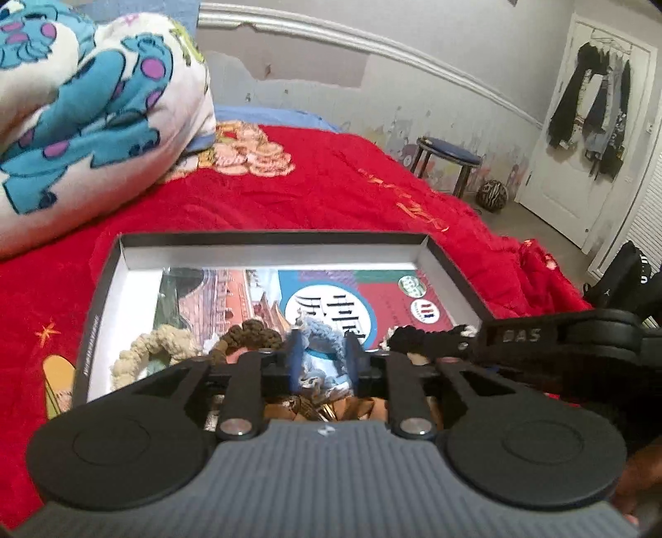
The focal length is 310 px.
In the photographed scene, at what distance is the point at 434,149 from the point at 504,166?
1.422 meters

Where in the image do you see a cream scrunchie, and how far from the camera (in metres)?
(155, 345), 0.179 metres

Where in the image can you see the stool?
(448, 150)

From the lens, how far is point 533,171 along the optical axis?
91.43 inches

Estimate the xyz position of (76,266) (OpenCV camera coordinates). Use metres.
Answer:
(-0.247, 0.003, 0.230)

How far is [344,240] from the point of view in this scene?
0.305m

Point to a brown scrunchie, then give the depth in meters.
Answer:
(253, 333), 0.208 meters

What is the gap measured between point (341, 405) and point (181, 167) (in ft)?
1.383

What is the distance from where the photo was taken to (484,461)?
44mm

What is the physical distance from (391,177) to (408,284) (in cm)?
31.8

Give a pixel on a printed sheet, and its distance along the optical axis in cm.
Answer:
(344, 298), 27.5 cm

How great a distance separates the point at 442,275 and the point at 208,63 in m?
1.036

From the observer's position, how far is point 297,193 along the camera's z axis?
1.382 ft

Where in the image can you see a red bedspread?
[322,195]

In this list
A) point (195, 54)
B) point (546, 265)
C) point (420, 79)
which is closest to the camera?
point (195, 54)

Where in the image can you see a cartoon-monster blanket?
(82,104)

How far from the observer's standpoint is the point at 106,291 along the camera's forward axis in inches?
7.61

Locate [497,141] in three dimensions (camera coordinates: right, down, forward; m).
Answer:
(1.245, -0.893, 1.890)

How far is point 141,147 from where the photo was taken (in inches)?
11.20

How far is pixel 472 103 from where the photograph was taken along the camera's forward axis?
1.549m

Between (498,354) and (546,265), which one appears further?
(546,265)

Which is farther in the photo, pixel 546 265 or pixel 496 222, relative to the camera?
pixel 496 222

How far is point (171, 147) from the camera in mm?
341
